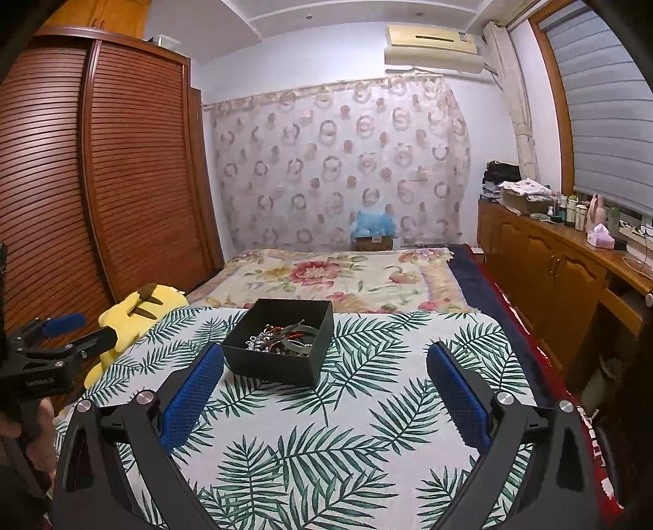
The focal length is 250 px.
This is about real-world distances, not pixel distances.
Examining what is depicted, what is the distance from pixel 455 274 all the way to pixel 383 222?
3.432 feet

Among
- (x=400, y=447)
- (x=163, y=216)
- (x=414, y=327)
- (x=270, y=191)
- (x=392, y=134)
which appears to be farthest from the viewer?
(x=270, y=191)

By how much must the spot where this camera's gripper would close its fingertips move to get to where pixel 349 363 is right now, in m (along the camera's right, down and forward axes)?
(0.033, 0.085, 0.203)

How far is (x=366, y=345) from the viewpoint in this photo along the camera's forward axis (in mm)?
362

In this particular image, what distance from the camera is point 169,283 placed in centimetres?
108.0

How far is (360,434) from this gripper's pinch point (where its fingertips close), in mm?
170

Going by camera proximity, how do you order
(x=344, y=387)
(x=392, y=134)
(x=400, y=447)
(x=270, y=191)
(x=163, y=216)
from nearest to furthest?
(x=400, y=447), (x=344, y=387), (x=163, y=216), (x=392, y=134), (x=270, y=191)

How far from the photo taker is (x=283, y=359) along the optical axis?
0.933ft

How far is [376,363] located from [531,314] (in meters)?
1.469

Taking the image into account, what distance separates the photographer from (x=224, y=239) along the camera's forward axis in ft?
7.862

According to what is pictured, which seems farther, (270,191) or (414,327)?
(270,191)

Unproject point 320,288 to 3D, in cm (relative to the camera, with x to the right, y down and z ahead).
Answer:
(-2.3, 6.4, 116.3)

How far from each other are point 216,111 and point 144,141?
1.438 metres

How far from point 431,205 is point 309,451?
213.4 cm

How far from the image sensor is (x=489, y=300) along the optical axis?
34.46 inches

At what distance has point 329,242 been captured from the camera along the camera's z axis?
89.33 inches

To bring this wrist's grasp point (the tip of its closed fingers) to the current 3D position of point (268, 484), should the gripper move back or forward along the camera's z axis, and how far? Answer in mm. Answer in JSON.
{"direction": "forward", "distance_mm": 48}

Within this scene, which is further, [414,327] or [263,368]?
[414,327]

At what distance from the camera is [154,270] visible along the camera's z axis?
3.218 ft

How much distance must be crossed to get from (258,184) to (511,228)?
6.916 feet

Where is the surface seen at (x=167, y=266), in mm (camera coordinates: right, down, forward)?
(-779, -43, 1069)

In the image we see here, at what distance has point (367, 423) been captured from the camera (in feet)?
0.790

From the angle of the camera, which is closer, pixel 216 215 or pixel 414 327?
pixel 414 327

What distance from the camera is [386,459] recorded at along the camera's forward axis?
0.639 ft

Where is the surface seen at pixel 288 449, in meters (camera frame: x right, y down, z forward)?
(-0.039, 0.184, 0.218)

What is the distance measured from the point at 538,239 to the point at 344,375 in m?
1.484

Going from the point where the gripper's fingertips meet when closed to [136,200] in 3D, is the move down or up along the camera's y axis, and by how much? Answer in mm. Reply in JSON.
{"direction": "up", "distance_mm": 367}
